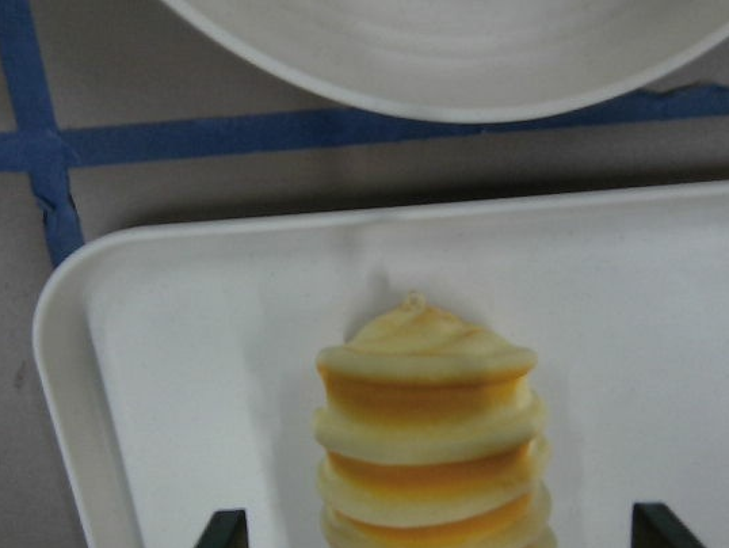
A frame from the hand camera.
Which has the larger depth value, pixel (679, 479) or pixel (455, 497)?
A: pixel (455, 497)
B: pixel (679, 479)
Answer: B: pixel (679, 479)
Calculate the distance from pixel (152, 0) to pixel (679, 479).
A: 21 cm
B: 37 cm
Answer: A: 21 cm
Estimate the true distance between pixel (313, 368) and pixel (224, 121).
A: 7 cm
B: 15 cm
Answer: A: 7 cm
Please compute the straight-line distance between pixel (455, 497) and pixel (149, 18).
A: 8 cm
B: 5 cm
C: 14 cm
Answer: C: 14 cm
Estimate depth: pixel (313, 368).
A: 71 cm
B: 19 cm
C: 137 cm
D: 37 cm
Answer: B: 19 cm
please estimate depth for pixel (683, 541)
A: 42 cm
B: 79 cm
C: 23 cm
D: 12 cm
Answer: D: 12 cm
